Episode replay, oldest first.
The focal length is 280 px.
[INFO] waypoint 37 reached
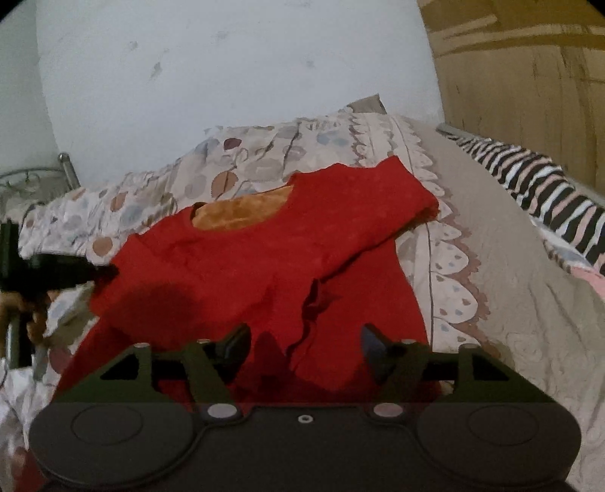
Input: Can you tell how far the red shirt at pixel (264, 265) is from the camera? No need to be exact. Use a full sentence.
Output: From the viewpoint of this photo, the red shirt at pixel (264, 265) is 260 millimeters away.
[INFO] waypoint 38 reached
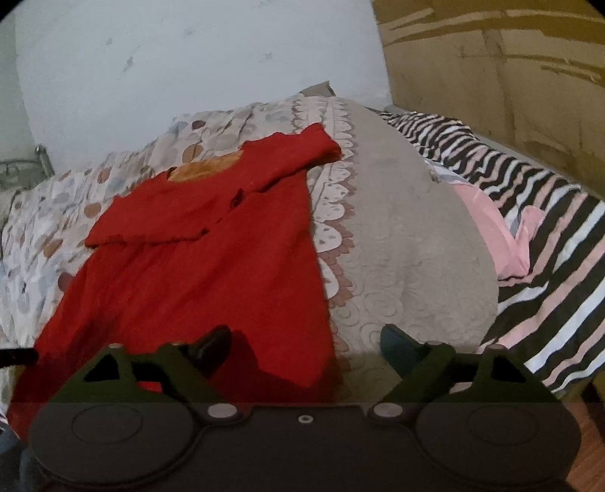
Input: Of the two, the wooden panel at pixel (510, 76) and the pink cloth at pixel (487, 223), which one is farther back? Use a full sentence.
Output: Seen from the camera, of the wooden panel at pixel (510, 76) and the pink cloth at pixel (487, 223) the further one is the wooden panel.
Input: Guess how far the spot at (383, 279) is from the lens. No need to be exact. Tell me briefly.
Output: The depth of the spot at (383, 279) is 191 millimeters.
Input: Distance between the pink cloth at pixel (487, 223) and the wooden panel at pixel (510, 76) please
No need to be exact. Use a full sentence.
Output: The real-world distance between the pink cloth at pixel (487, 223) and the wooden panel at pixel (510, 76) is approximately 589 millimeters.
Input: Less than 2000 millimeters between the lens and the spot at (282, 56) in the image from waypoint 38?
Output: Yes
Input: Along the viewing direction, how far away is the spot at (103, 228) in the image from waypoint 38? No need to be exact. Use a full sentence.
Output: The range from the camera to the spot at (103, 228) in the image from waypoint 38 is 406 millimeters.
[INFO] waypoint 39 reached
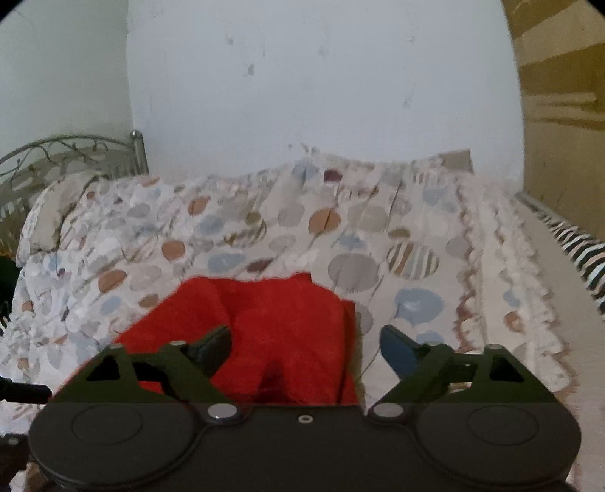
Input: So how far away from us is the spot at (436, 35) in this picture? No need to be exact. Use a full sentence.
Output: Looking through the camera, the spot at (436, 35) is about 912 millimeters away.
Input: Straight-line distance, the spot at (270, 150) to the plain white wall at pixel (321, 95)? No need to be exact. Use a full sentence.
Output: The estimated distance from the plain white wall at pixel (321, 95) to the spot at (270, 150) is 408 millimeters.
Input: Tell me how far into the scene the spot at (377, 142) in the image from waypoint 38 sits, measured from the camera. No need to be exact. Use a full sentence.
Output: Relative to the camera, the spot at (377, 142) in the image from waypoint 38 sits at a depth of 480 millimeters.
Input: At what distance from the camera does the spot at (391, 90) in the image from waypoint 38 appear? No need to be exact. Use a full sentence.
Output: The camera is separated from the spot at (391, 90) in the image from waypoint 38 by 1306 millimeters.
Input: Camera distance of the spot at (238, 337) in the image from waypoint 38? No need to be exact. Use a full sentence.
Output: From the lens, the spot at (238, 337) in the image from waypoint 38 is about 161 millimeters away.
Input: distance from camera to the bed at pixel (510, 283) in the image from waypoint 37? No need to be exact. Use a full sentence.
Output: Measured from the camera, the bed at pixel (510, 283) in the image from waypoint 37 is 181 millimeters away.
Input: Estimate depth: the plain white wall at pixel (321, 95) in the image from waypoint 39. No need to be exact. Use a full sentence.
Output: By my estimate, the plain white wall at pixel (321, 95) in the image from waypoint 39 is 1227 millimeters from the camera.
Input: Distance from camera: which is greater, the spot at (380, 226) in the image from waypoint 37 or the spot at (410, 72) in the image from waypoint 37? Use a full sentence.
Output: Of the spot at (380, 226) in the image from waypoint 37 and the spot at (410, 72) in the image from waypoint 37, the camera is farther from the spot at (410, 72) in the image from waypoint 37.
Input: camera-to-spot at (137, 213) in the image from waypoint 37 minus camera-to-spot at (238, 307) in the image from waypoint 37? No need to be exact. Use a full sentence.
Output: Depth-wise, the spot at (137, 213) in the image from waypoint 37 exceeds the spot at (238, 307) in the image from waypoint 37 by 326 millimeters.
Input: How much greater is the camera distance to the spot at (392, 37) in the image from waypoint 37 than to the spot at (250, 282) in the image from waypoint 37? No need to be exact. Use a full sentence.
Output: The range offset of the spot at (392, 37) in the image from waypoint 37 beyond the spot at (250, 282) in the image from waypoint 37 is 767 millimeters.
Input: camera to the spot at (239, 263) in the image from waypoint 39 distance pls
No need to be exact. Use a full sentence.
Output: Seen from the camera, the spot at (239, 263) in the image from waypoint 39 lies at a depth of 459 millimeters.
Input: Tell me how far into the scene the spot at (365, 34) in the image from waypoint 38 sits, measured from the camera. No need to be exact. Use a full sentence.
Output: The spot at (365, 34) in the image from waypoint 38 lies at roughly 1143 millimeters from the camera.
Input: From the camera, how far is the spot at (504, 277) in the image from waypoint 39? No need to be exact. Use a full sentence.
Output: From the lens, the spot at (504, 277) in the image from waypoint 39 is about 314 millimeters away.
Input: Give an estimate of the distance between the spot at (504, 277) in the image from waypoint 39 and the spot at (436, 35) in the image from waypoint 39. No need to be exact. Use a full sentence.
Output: From the spot at (504, 277) in the image from waypoint 39 to the spot at (436, 35) in the image from waypoint 39 it is 1292 millimeters.
